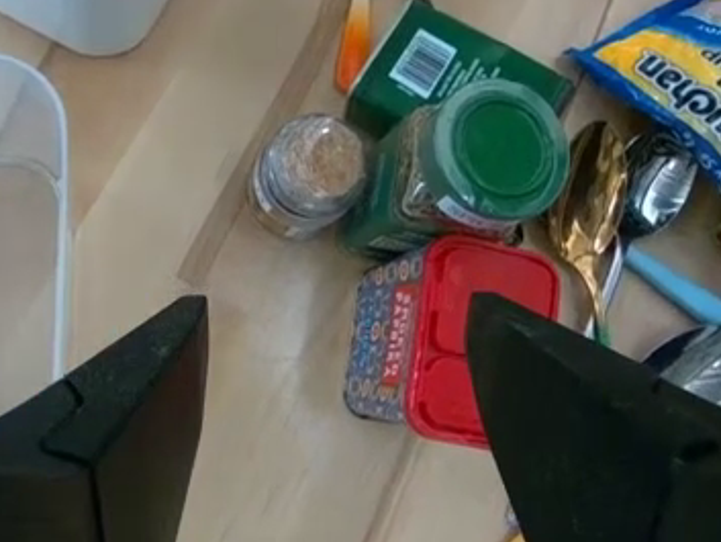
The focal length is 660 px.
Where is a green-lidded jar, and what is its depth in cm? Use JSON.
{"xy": [468, 170], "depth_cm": 19.3}
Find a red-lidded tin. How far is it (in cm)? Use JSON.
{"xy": [413, 293], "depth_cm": 22.1}
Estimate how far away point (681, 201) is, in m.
0.31
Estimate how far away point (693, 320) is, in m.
0.32
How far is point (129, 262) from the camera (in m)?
0.27
